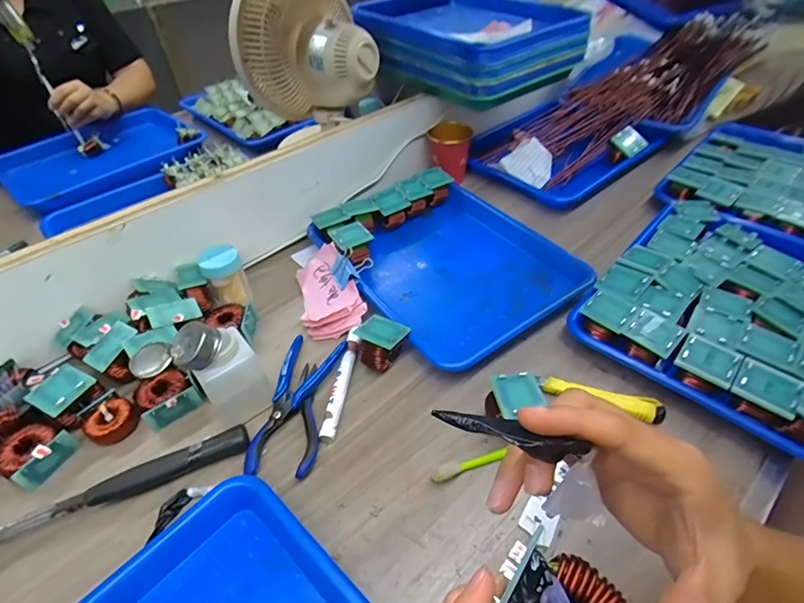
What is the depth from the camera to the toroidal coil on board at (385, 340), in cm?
46.3
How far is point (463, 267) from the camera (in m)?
0.54
